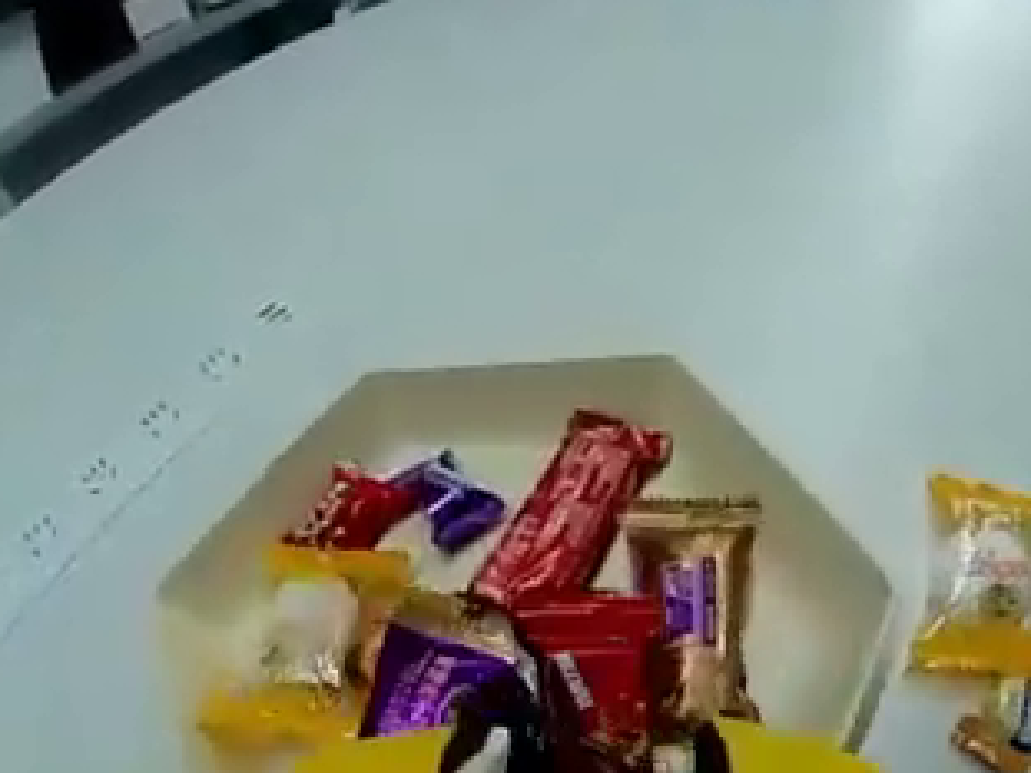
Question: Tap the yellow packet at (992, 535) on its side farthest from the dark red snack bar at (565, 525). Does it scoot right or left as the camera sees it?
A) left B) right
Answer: A

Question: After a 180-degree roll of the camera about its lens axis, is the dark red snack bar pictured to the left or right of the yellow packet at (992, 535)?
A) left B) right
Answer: B

